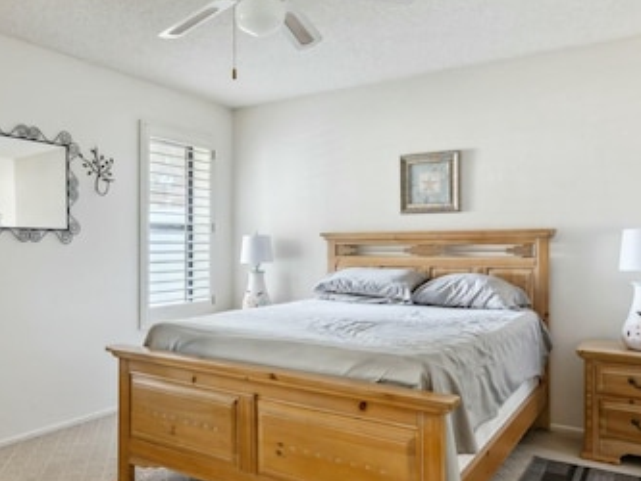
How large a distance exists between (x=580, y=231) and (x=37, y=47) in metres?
3.91

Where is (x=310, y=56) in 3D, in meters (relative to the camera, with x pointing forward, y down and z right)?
(4.17, -1.31, -0.09)

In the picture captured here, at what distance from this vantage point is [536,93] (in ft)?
14.2

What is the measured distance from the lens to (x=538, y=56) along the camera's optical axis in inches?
170

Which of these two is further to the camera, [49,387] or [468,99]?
[468,99]

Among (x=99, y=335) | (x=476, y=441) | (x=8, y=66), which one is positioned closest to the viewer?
(x=476, y=441)

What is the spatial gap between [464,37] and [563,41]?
69 centimetres

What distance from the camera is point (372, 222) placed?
4929 mm

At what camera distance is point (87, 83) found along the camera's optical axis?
4.12 metres

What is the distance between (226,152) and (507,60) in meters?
2.59

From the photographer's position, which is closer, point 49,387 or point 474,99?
point 49,387

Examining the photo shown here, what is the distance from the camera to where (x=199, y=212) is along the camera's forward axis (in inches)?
206

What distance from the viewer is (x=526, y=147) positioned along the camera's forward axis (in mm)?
4349

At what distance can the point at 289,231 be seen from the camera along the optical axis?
5.33 meters

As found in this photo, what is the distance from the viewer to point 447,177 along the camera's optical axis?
460 cm

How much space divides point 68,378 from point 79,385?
5.0 inches

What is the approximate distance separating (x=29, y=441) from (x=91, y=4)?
2.77 m

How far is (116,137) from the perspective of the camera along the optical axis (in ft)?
14.3

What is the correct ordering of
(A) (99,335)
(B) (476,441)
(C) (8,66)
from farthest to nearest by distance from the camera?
(A) (99,335) → (C) (8,66) → (B) (476,441)

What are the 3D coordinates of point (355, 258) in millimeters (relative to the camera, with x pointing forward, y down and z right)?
(4906, 158, 271)

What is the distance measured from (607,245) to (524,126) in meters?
1.00

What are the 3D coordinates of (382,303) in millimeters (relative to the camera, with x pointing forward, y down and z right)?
(4162, 448, 420)
